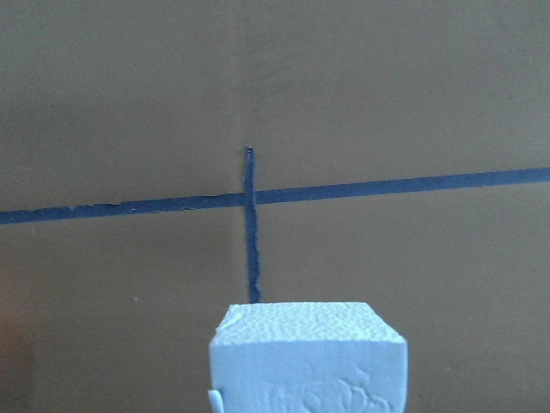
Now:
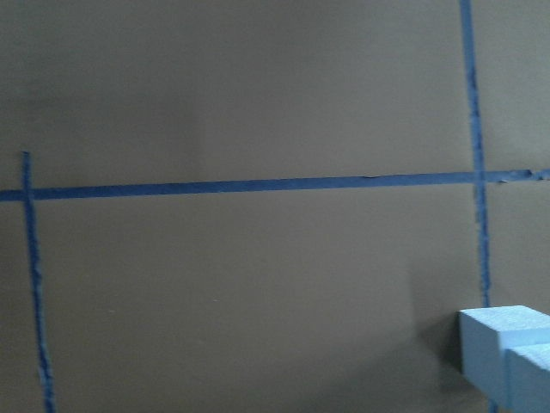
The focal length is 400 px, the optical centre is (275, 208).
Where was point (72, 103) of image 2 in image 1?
[302, 89]
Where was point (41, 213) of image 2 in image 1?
[268, 220]
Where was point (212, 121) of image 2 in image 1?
[471, 104]
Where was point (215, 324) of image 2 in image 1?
[476, 348]
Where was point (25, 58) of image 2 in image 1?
[246, 37]
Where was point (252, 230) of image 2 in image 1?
[520, 234]
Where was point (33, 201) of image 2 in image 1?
[256, 204]
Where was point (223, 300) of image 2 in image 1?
[485, 319]
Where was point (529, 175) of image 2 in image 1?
out of view
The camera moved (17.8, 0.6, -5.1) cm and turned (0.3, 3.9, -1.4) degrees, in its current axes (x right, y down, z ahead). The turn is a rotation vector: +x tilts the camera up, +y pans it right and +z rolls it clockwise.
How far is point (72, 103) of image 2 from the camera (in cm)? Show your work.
In image 1: (302, 89)
Lens distortion: small
With the camera's turn undone = (302, 89) rotated by (-0.3, -3.9, 1.4) degrees = (278, 92)
Parallax in x = 278 - 72 = 206 px
Pixels from centre = 278 - 275 = 3 px
Depth = (focal length · move right - pixels from centre · move ahead) / parallax = (400 · 17.8 - 3 · (-5.1)) / 206 = (7120 - (-15.3)) / 206 = 7135.3 / 206 = 34.6 cm
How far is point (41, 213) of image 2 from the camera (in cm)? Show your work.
In image 1: (268, 220)
Lens distortion: small
With the camera's turn undone = (268, 220) rotated by (-0.3, -3.9, 1.4) degrees = (240, 222)
Parallax in x = 240 - 41 = 199 px
Pixels from centre = 240 - 275 = -35 px
Depth = (focal length · move right - pixels from centre · move ahead) / parallax = (400 · 17.8 - (-35) · (-5.1)) / 199 = (7120 - 178.5) / 199 = 6941.5 / 199 = 34.9 cm
